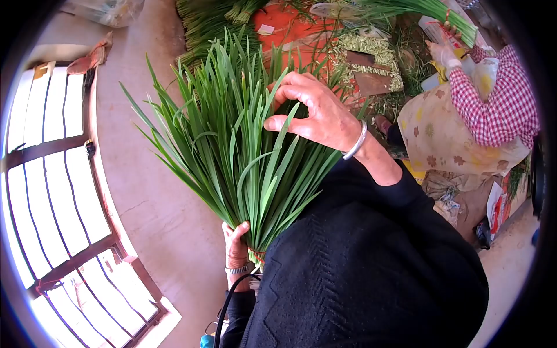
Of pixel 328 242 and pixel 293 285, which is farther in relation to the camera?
pixel 328 242

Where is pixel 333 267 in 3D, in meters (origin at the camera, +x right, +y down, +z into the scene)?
(0.066, 0.101, 0.170)

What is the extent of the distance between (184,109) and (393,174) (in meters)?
0.310

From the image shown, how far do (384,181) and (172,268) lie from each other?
3.039ft

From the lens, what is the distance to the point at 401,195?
227 mm

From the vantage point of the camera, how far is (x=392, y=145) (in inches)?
40.09

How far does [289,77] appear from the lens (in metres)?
0.217

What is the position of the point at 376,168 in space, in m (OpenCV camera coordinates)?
(0.143, -0.010, 0.216)

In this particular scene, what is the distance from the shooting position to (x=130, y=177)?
25.04 inches

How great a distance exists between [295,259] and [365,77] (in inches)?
44.80

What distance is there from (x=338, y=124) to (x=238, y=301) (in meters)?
0.426

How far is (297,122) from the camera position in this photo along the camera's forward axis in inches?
7.87

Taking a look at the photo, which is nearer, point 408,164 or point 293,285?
point 293,285

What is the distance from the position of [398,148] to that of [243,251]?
1109mm

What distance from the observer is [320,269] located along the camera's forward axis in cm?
18.5

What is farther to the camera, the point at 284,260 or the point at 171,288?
the point at 171,288

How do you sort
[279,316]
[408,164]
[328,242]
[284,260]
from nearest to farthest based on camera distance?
[279,316] < [328,242] < [284,260] < [408,164]

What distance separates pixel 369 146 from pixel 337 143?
4.4 centimetres

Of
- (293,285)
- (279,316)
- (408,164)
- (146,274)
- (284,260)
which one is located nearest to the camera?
(279,316)

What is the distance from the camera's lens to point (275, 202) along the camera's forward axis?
32.7 centimetres

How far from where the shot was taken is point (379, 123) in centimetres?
102.0

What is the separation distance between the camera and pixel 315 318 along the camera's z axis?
12.4cm

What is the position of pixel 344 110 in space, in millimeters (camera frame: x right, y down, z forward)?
(86, -79, 192)
